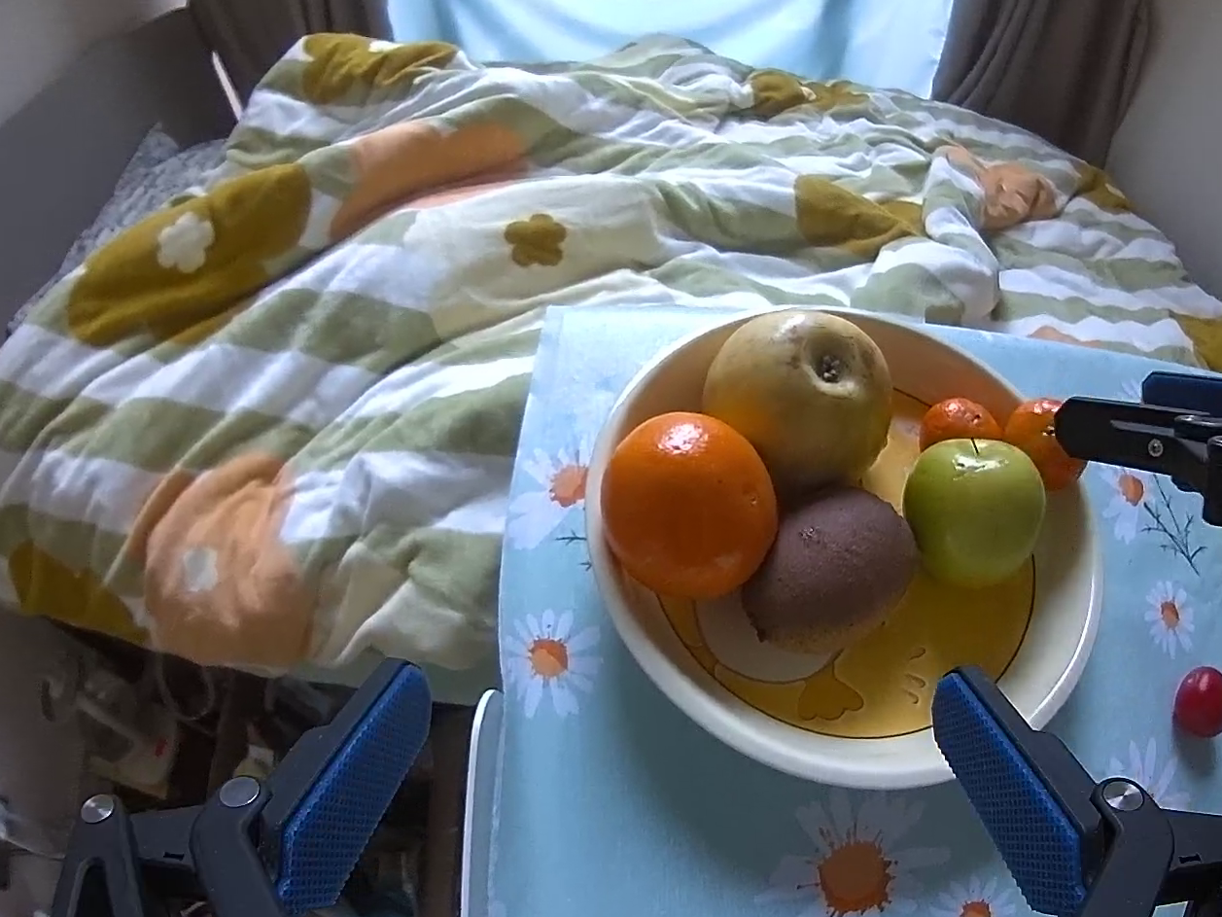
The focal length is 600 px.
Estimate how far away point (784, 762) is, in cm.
15.3
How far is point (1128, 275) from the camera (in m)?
0.68
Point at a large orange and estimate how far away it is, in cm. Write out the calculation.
Pixel: (690, 515)
Edges: (689, 412), (689, 598)
Apparent size = 598 - 412 = 186 px
True size: about 5.7 cm
Distance from the camera = focal length * true size / apparent size = 600 * 5.7 / 186 = 18.4 cm
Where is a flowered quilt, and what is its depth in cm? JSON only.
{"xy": [242, 444], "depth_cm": 46.1}
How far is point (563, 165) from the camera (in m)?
0.69
